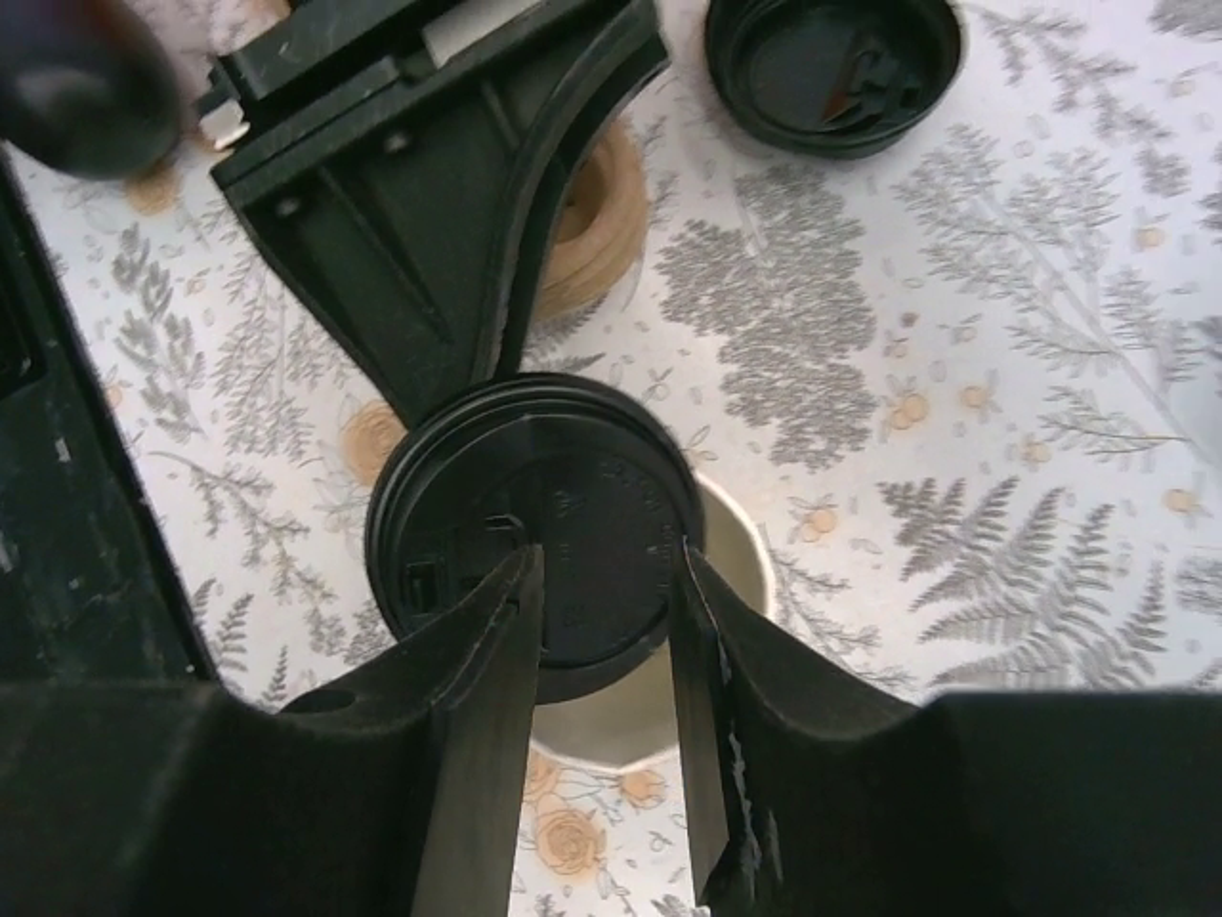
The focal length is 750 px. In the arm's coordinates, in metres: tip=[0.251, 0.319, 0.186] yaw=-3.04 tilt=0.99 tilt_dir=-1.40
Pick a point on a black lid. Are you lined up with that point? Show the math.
Black lid: at (829, 77)
Going straight down, the gripper lands at: (623, 561)
Gap right in the image ≈ 0.075 m
Gap up in the image ≈ 0.194 m
Image right, in the arm's axes = (cos(yaw), sin(yaw)) = (cos(-3.04), sin(-3.04)) = (-0.995, -0.101)
Image up, in the arm's axes = (-sin(yaw), cos(yaw)) = (0.101, -0.995)
Move = gap right × image right + gap up × image up = 0.075 × (-0.995, -0.101) + 0.194 × (0.101, -0.995) = (-0.055, -0.201) m
New position = tip + move = (0.251, 0.319) + (-0.055, -0.201) = (0.196, 0.118) m
Distance to move = √((-0.055)² + (-0.201)²) = 0.208 m
Lined up (within 0.02 m)? 0.208 ≥ 0.02, so no
